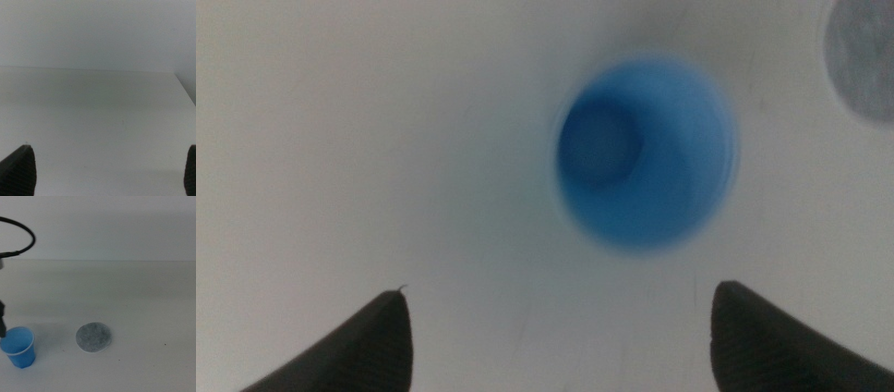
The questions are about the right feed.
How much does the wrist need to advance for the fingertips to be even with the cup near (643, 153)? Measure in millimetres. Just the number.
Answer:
130
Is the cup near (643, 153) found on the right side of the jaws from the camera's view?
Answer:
Yes
